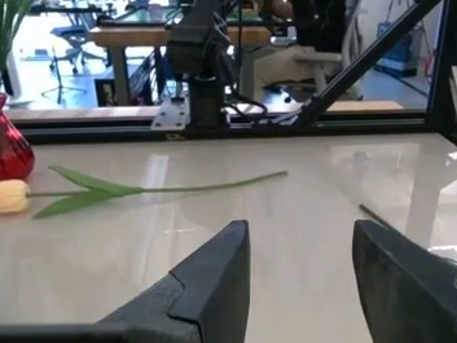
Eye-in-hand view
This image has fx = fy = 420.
(1) Is the tulips @ column 3, row 196 leftward or rightward of the gripper?
Solution: Left.
(2) If the hand keeps moving straight where it points, how far until the fingertips are level with the tulips @ column 3, row 196? Roughly is fine.
Solution: Roughly 29 centimetres.
